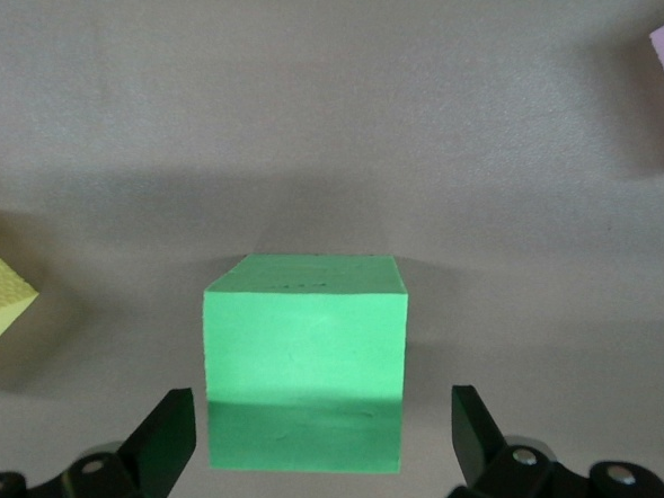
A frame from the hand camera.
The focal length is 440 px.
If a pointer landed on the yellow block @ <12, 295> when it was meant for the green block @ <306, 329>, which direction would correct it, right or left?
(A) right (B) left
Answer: A
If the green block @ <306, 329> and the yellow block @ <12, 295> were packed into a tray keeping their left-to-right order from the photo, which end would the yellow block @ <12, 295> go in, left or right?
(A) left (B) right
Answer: A
